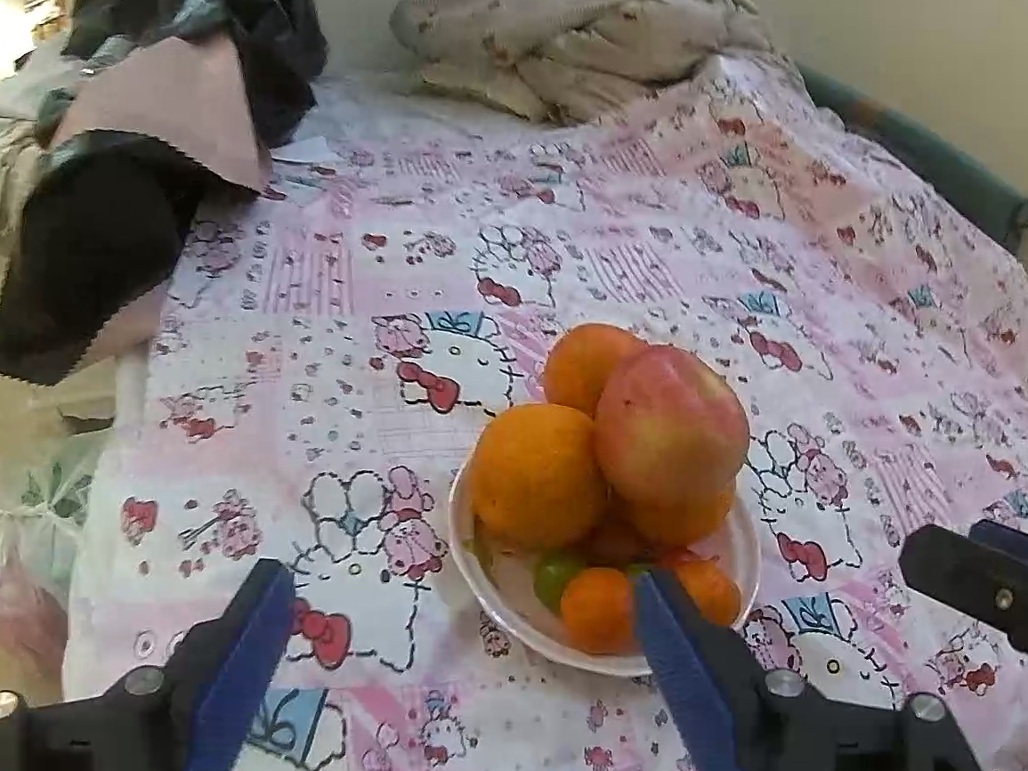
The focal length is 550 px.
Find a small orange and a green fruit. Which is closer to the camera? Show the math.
Small orange: pixel (594, 605), depth ≈ 26.0 cm
Green fruit: pixel (555, 570), depth ≈ 29.4 cm
Depths: 26.0 < 29.4
Answer: small orange
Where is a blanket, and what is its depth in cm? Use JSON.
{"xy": [536, 39], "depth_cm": 87.8}
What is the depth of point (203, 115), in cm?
45.2
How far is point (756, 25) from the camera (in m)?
0.816
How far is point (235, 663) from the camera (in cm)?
7.9
